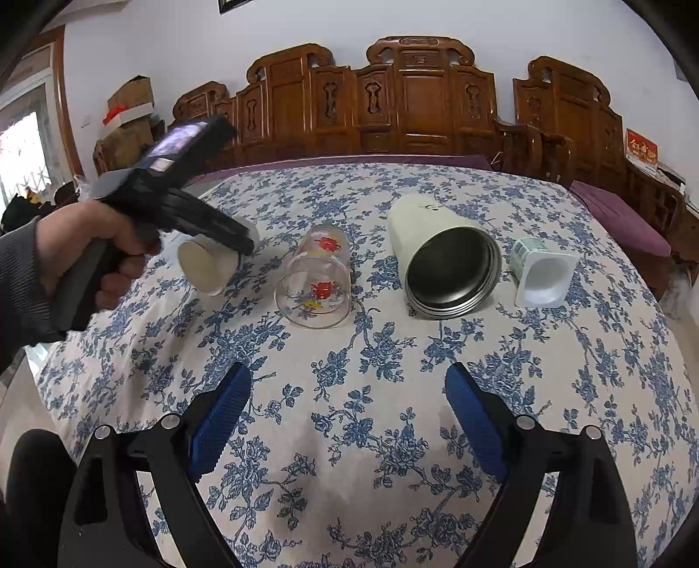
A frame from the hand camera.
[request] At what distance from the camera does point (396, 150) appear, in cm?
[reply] 115 centimeters
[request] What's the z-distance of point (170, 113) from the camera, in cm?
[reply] 135 centimeters
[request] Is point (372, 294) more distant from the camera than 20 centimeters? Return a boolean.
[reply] true
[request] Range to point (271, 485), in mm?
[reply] 143 millimeters
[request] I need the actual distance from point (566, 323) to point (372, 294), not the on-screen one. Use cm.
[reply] 21 centimeters
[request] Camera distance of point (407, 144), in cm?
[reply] 112 centimeters
